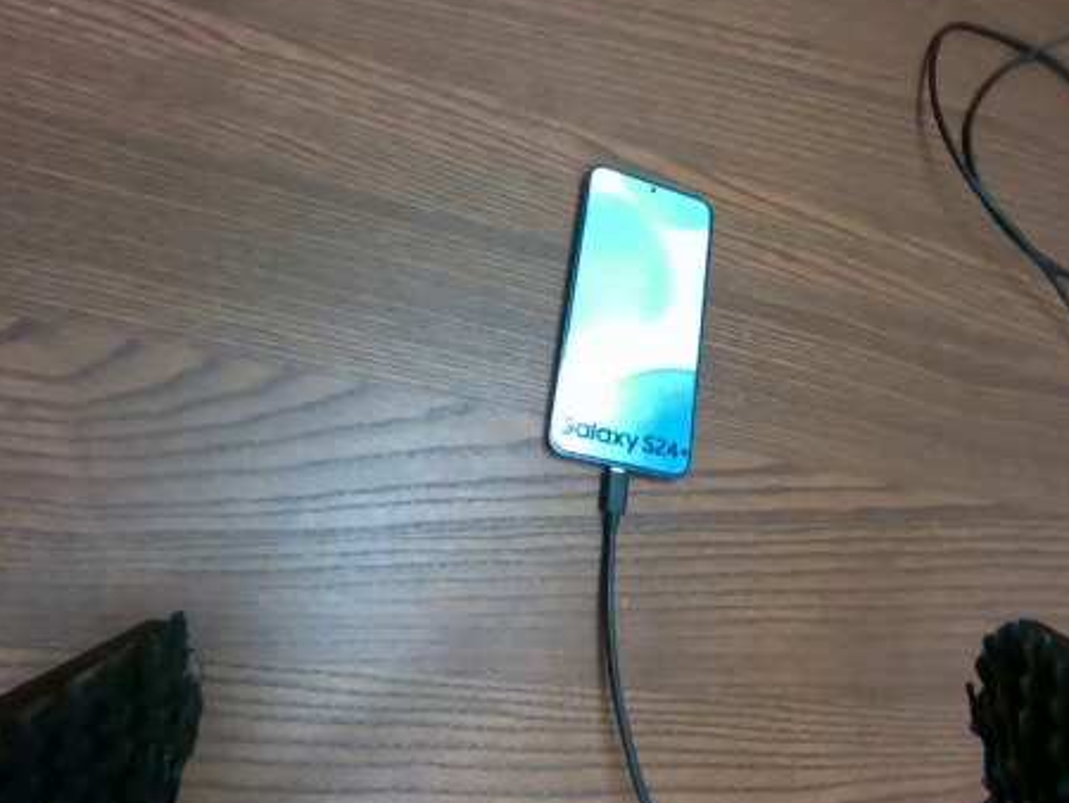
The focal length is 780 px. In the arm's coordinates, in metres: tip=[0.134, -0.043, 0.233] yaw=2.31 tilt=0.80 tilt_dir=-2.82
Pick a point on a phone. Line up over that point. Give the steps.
Phone: pixel (628, 352)
Going straight down, the gripper lands at: (329, 616)
Offset right in the picture: about 0.134 m
Offset up in the picture: about 0.127 m
Picture right, in the arm's axes = (cos(yaw), sin(yaw)) = (cos(2.31), sin(2.31)) = (-0.674, 0.739)
Picture up, in the arm's axes = (-sin(yaw), cos(yaw)) = (-0.739, -0.674)
Move = offset right * picture right + offset up * picture up = 0.134 * (-0.674, 0.739) + 0.127 * (-0.739, -0.674) = (-0.184, 0.013) m
Target = tip + move = (0.134, -0.043) + (-0.184, 0.013) = (-0.050, -0.030) m
Length of the move = sqrt((-0.184)^2 + 0.013^2) = 0.184 m
Lined up already (within 0.02 m)? 0.184 >= 0.02, so no
